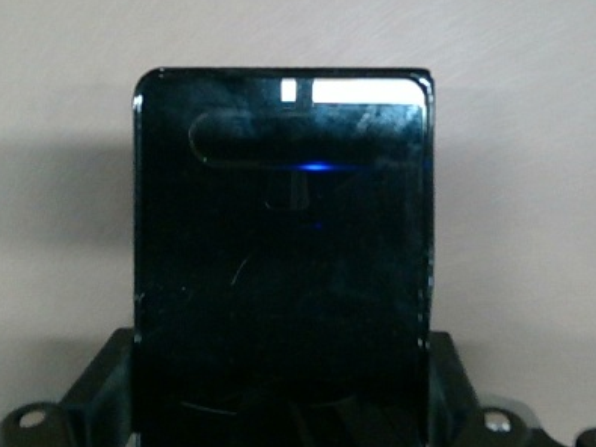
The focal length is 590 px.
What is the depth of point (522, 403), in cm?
17.2
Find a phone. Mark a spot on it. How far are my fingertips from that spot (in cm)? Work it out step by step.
Where the fingertips would meet: at (286, 352), depth ≈ 16.4 cm
Phone: at (282, 181), depth ≈ 13.5 cm
Ahead = object depth - fingertip depth = 13.5 - 16.4 = -2.9 cm
Right of the fingertips ≈ 0.1 cm
Down from the fingertips ≈ -5.0 cm
Straight-line distance = √(ahead² + right² + down²) = √((-2.9)² + 0.1² + (-5.0)²) = 5.8 cm
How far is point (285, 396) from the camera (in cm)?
13.6
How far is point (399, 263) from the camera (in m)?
0.136
